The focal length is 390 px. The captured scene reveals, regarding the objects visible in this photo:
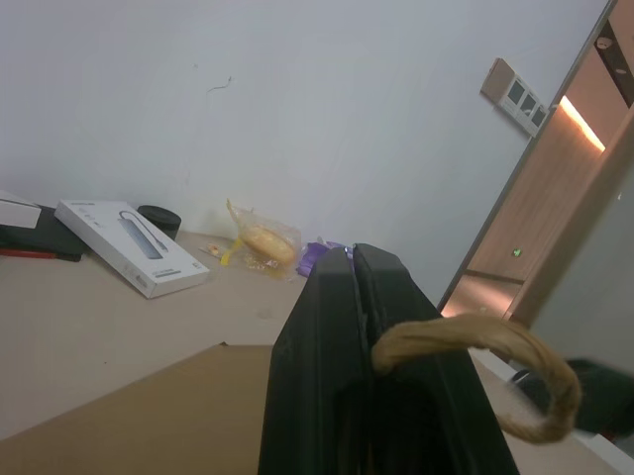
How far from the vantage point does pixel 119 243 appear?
451 mm

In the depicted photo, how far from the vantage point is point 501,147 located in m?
1.07

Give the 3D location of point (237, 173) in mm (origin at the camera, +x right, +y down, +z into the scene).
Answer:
(-134, -111, 661)

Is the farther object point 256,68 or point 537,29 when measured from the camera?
point 537,29

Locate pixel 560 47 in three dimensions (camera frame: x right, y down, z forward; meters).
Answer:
(0.638, -0.502, 1.009)

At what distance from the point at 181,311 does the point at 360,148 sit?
20.04 inches

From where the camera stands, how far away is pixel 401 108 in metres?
0.81

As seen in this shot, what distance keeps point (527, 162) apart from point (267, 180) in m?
0.88

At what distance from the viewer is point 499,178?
1136 millimetres

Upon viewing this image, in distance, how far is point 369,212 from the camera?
0.89 meters

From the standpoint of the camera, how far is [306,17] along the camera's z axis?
0.61 metres

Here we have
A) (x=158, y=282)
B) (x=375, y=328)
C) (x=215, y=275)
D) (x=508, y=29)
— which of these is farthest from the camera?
(x=508, y=29)

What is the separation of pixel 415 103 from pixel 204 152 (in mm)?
465

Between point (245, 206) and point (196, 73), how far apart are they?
0.23 metres

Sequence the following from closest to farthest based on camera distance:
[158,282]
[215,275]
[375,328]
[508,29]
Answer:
[375,328]
[158,282]
[215,275]
[508,29]

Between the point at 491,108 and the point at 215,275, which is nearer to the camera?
the point at 215,275

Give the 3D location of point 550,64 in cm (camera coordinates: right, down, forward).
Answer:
(61.7, -46.2, 101.8)

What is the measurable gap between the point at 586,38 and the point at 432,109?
587 millimetres

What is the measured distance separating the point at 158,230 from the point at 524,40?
93.4 centimetres

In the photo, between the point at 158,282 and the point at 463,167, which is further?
the point at 463,167

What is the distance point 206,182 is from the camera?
637 millimetres

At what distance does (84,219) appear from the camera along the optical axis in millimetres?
458

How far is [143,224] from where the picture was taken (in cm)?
51.4
